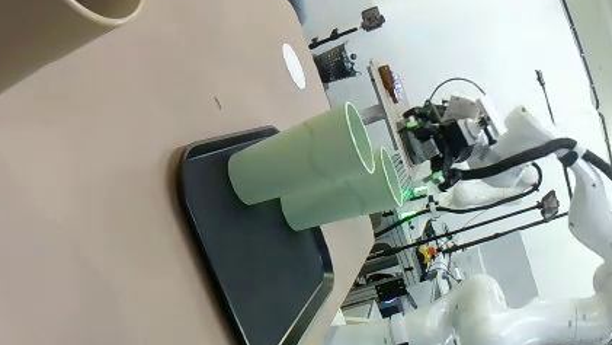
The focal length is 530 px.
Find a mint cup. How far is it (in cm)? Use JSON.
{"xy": [321, 152], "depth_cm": 54.8}
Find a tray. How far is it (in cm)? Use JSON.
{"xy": [269, 270], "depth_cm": 64.3}
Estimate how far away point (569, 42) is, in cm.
324.3
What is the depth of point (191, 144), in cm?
51.2
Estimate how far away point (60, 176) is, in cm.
33.4
